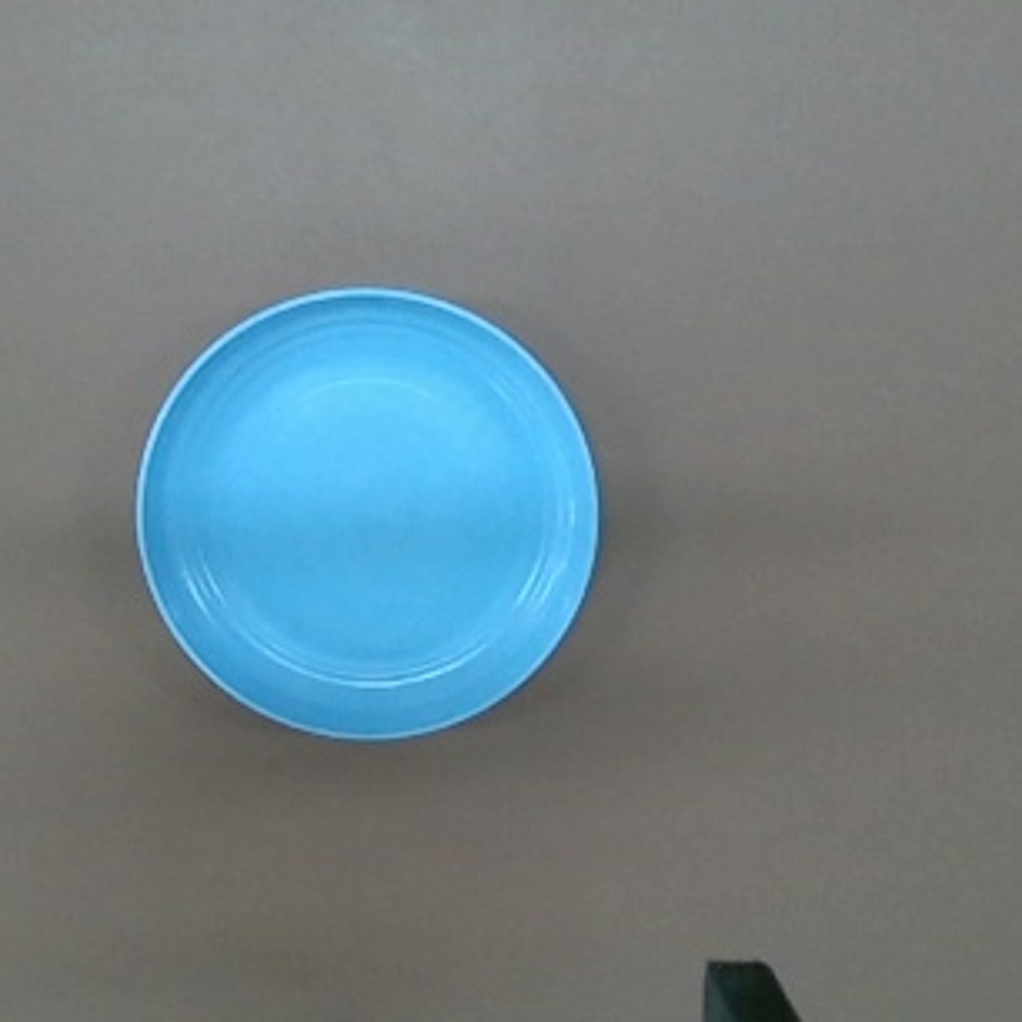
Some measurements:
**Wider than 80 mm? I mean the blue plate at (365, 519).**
Yes.

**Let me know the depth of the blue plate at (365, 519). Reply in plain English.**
The blue plate at (365, 519) sits 573 mm from the camera.

